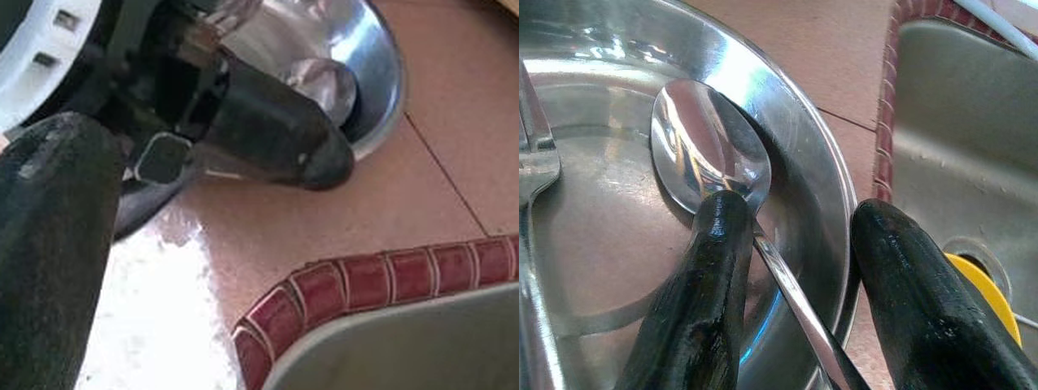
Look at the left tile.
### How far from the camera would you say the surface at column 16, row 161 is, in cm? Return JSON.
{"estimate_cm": 8.1}

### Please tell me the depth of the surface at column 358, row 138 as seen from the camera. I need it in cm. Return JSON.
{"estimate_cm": 27.3}

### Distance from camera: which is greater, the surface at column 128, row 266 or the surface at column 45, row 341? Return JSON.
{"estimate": "surface at column 128, row 266"}

